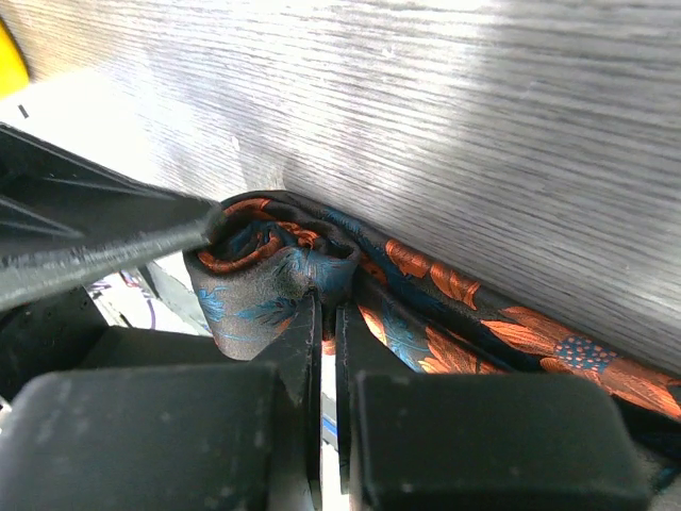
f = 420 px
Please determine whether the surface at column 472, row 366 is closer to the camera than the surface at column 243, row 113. Yes
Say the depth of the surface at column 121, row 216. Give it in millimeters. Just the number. 122
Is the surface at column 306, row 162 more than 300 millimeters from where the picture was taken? No
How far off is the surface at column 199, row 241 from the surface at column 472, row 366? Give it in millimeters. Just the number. 86
